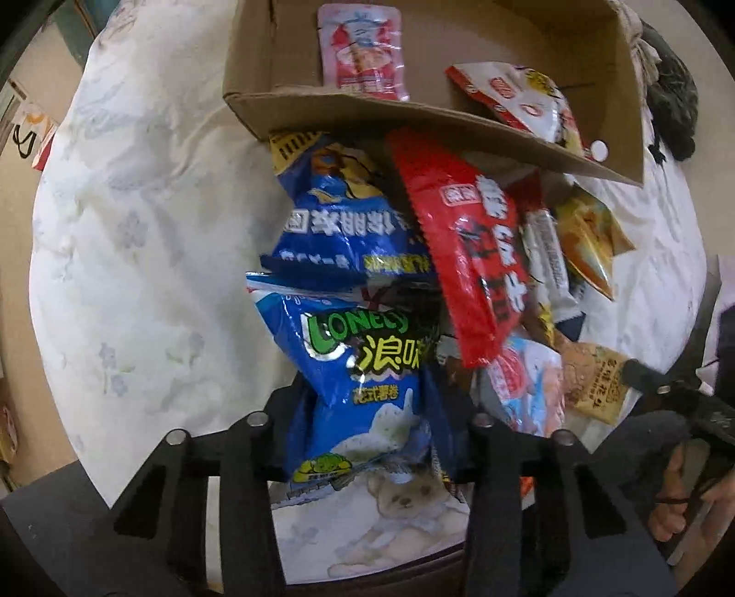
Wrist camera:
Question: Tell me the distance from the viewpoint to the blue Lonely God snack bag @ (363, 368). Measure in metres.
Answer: 0.096 metres

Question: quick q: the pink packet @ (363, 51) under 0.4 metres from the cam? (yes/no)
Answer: yes

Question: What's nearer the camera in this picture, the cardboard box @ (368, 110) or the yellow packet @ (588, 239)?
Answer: the cardboard box

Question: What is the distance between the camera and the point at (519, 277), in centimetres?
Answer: 12.2 centimetres

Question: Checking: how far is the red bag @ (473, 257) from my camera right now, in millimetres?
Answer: 106 millimetres

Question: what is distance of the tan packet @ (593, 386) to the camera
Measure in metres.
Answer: 0.165 metres

